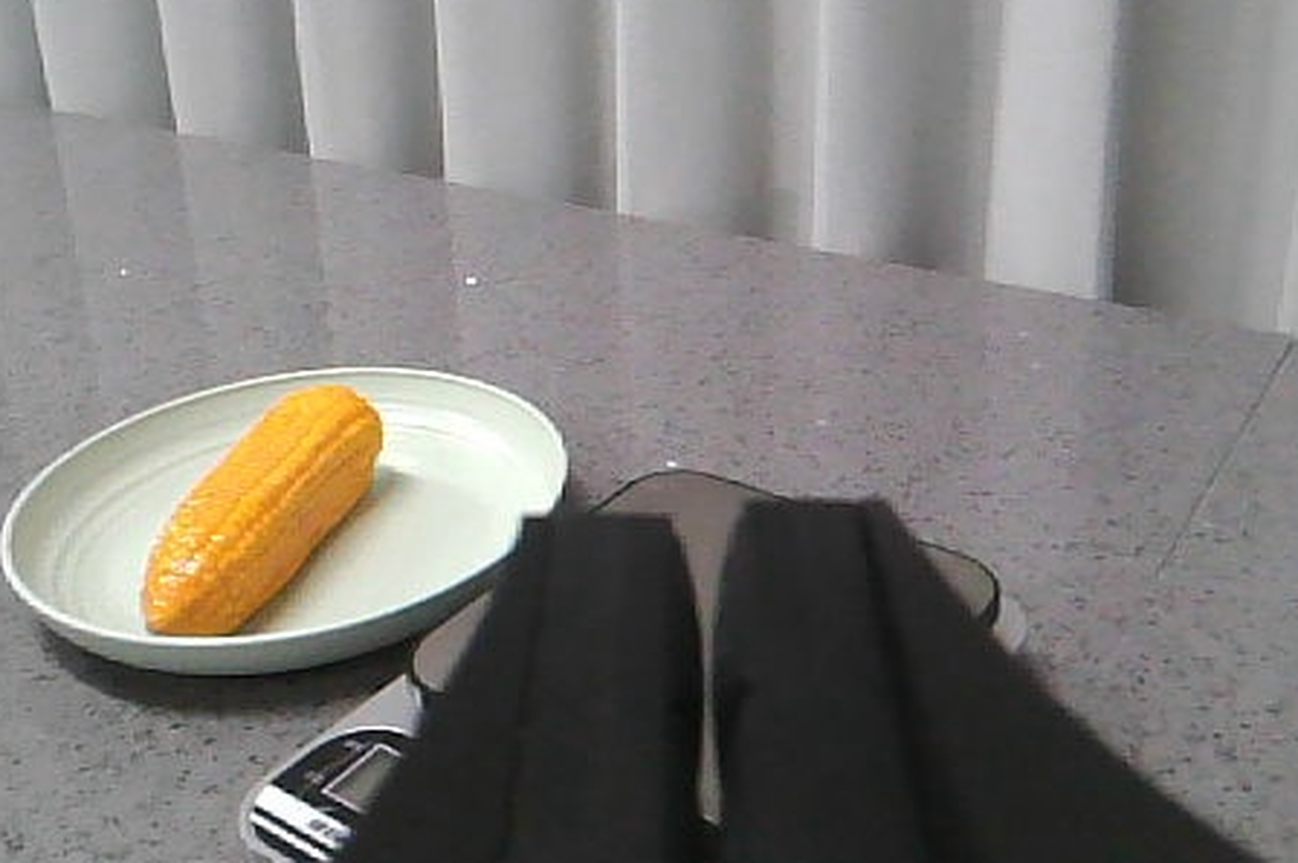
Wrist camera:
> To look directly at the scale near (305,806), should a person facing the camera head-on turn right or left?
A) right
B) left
A)
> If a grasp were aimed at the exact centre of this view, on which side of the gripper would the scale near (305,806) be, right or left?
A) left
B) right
A)
